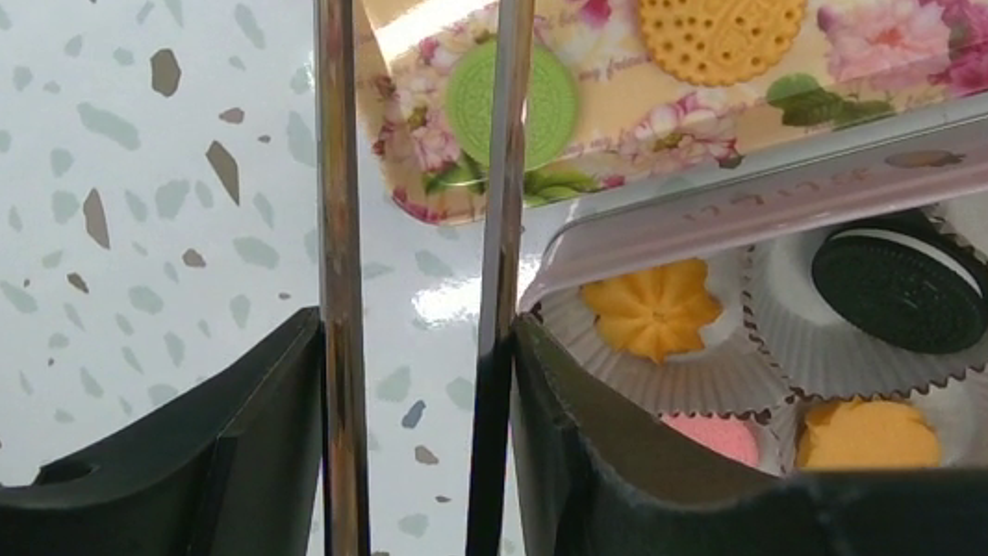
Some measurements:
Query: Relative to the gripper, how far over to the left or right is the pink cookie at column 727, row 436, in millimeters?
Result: Approximately 100 mm to the right.
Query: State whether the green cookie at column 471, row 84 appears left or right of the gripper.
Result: Right, judging by the image.
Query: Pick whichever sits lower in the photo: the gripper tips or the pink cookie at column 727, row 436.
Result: In the photo, the pink cookie at column 727, row 436 appears lower than the gripper tips.
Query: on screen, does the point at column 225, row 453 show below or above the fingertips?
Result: The point at column 225, row 453 appears below the fingertips in the 2D image.
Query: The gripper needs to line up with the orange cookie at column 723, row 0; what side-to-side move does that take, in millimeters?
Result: Close to 86 mm to the right.
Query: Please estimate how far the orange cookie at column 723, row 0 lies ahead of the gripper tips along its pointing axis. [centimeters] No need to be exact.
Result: Estimated 10 cm.
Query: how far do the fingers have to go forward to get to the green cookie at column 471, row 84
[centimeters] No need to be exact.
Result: 11 cm along the approach axis.
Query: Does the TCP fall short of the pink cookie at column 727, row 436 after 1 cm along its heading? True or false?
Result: True.
